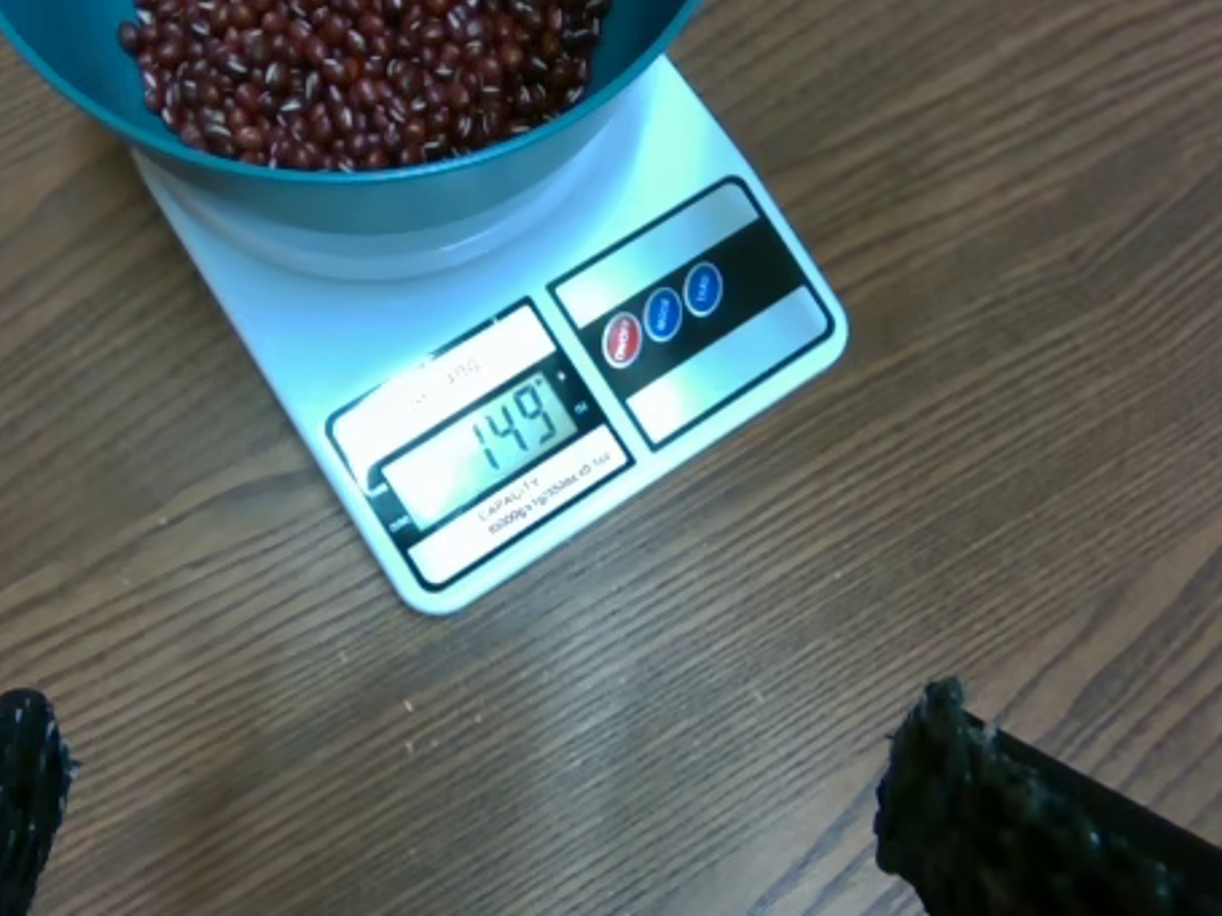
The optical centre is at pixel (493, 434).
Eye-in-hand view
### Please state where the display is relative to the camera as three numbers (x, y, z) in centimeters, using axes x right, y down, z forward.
[0.6, -0.2, 24.2]

